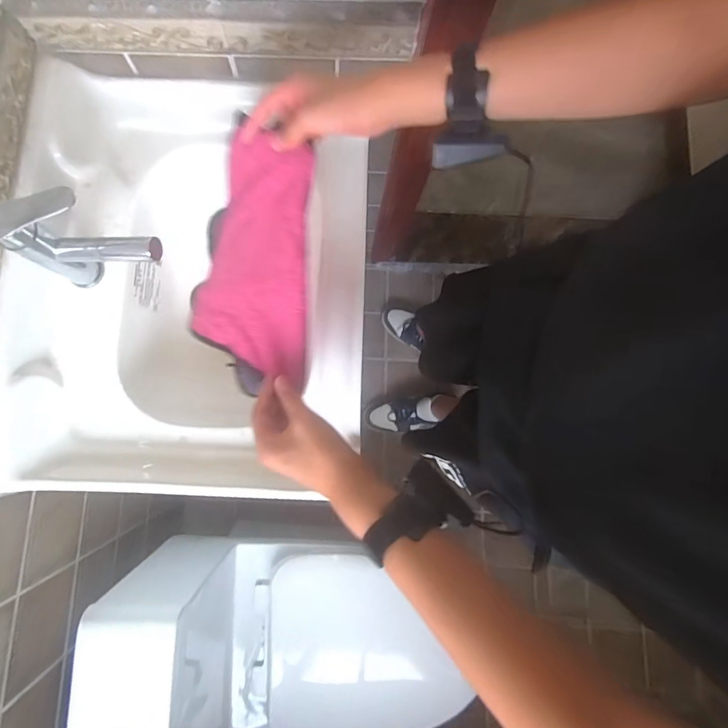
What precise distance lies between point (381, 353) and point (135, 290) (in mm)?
908

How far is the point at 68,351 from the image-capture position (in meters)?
0.603

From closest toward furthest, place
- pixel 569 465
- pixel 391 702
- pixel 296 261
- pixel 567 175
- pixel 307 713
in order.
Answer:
pixel 569 465
pixel 296 261
pixel 307 713
pixel 391 702
pixel 567 175

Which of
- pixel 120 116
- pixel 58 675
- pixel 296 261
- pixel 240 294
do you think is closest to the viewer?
pixel 296 261

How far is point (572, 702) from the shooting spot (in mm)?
302

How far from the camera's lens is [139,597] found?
28.47 inches

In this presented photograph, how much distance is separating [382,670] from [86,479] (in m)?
0.855

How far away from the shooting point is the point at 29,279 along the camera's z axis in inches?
22.51

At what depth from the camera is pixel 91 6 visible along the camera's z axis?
48.7cm

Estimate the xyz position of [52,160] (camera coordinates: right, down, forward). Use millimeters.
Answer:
(-445, -292, 578)

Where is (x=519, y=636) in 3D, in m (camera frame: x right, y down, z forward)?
(0.103, 0.183, 0.330)

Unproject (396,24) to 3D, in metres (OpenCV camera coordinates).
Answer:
(0.039, -0.432, 0.535)

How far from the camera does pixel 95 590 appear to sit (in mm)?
873

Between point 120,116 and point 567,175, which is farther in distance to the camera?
point 567,175

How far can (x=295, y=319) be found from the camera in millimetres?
495

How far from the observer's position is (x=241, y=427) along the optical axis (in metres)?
0.626

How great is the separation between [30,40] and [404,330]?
1.098m

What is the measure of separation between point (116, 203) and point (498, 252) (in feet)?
3.879

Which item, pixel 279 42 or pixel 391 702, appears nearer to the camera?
pixel 279 42

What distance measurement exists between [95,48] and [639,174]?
4.779 feet

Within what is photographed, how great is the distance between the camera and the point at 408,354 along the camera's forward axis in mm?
1459

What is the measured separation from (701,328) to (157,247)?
1.665 ft

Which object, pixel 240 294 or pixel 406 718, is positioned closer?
pixel 240 294
